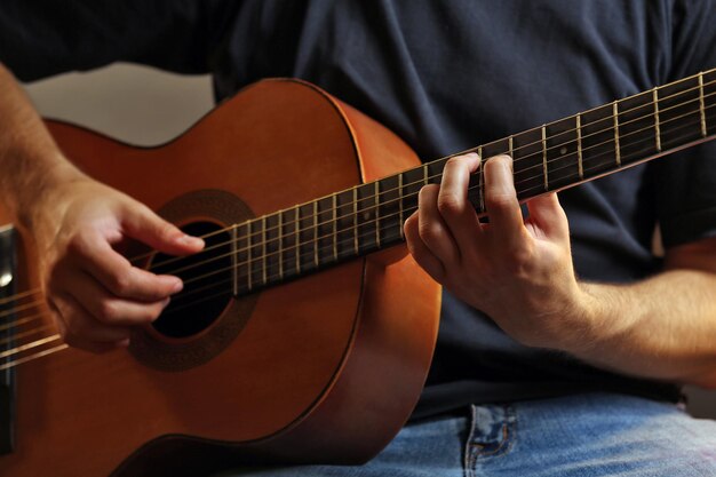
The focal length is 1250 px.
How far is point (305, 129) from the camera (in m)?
0.980
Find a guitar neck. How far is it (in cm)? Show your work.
Location: (531, 172)
Opposite edges: (239, 261), (713, 100)
Size in pixels = √((713 − 239)² + (261 − 100)²) = 501 px
Physical size ≈ 32.9 cm
Depth = focal length × physical size ÷ size in pixels = 1250 × 32.9 ÷ 501 = 82.1 cm
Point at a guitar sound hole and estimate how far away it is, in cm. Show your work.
Location: (197, 283)
Opposite edges: (179, 338), (216, 225)
Size in pixels = √((216 − 179)² + (338 − 225)²) = 119 px
Physical size ≈ 9.4 cm
Depth = focal length × physical size ÷ size in pixels = 1250 × 9.4 ÷ 119 = 98.7 cm
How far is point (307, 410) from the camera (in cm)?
89.7
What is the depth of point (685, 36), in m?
1.066
